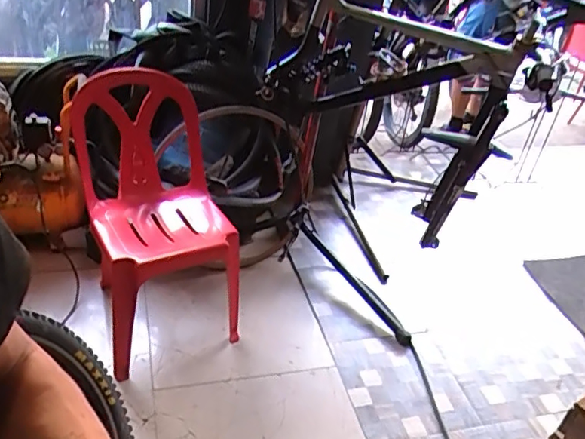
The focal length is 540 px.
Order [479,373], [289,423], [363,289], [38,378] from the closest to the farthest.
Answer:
1. [38,378]
2. [289,423]
3. [479,373]
4. [363,289]

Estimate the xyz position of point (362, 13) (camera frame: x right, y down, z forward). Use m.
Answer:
(0.185, -0.546, 1.434)

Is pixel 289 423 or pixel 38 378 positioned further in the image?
pixel 289 423

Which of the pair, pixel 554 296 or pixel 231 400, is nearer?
pixel 231 400

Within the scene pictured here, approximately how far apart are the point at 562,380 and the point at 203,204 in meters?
1.377

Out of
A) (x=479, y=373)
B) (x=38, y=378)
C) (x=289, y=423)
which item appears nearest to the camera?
(x=38, y=378)

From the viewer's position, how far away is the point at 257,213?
2272 mm

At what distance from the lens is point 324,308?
79.42 inches

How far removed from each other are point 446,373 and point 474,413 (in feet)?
0.519

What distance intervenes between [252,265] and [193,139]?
602 millimetres

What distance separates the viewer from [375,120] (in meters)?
2.871

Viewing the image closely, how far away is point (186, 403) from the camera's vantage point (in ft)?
5.301

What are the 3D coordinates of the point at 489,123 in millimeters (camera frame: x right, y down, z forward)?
(538, -262, 1472)

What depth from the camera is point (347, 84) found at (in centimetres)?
167.2

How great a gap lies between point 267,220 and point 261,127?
1.323 ft

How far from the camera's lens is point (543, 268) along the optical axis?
93.53 inches

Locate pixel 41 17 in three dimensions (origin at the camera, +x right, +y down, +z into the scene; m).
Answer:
(-1.030, -0.829, 2.217)

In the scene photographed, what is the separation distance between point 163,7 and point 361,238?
1247 mm

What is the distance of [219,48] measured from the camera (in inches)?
80.49

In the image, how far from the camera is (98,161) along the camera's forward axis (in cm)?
196.1

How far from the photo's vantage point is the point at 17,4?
84.95 inches

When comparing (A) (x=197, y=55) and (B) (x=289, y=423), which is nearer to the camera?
(B) (x=289, y=423)

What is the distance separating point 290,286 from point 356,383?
1.549 ft
